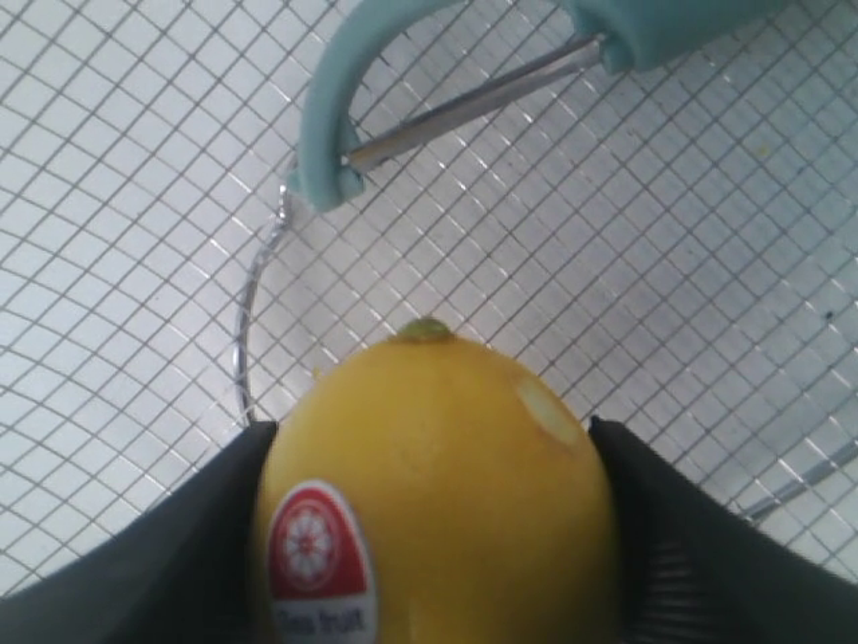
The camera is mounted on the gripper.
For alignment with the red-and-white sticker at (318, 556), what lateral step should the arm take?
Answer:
Left: 1.6 cm
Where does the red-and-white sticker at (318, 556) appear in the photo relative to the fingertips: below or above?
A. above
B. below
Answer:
B. below
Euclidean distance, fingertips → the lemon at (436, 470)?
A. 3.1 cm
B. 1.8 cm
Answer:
A. 3.1 cm
